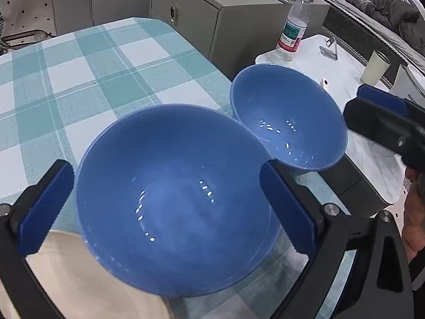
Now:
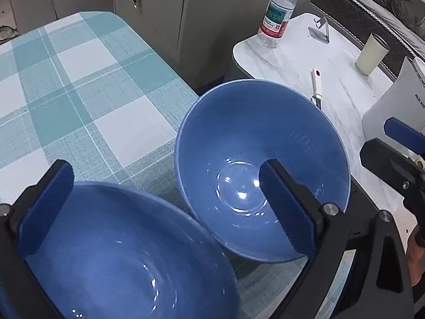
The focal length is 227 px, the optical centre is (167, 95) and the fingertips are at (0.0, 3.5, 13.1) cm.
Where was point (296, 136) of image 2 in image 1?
[311, 118]
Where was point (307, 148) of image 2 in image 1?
[319, 130]
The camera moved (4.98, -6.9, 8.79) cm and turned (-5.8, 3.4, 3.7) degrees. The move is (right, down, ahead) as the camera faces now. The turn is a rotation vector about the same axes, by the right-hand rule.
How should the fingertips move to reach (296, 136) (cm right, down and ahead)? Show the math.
Same point in image 1: (311, 118)
Lens distortion: too large to triangulate
Depth ~ 21.1 cm
Right of the camera ~ 13.8 cm
Down from the camera ~ 4.4 cm
Offset = (right, down, depth) - fingertips = (13.8, 4.4, 21.1) - (0.0, 3.5, 13.1) = (13.8, 0.9, 8.0) cm
Would closing now pinch that exact spot? no
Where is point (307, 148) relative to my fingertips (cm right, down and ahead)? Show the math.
Same point in image 1: (319, 130)
Lens distortion: too large to triangulate
Depth ~ 20.3 cm
Right of the camera ~ 14.8 cm
Down from the camera ~ 5.6 cm
Offset = (right, down, depth) - fingertips = (14.8, 5.6, 20.3) - (0.0, 3.5, 13.1) = (14.8, 2.1, 7.2) cm
Would closing now pinch that exact spot? no
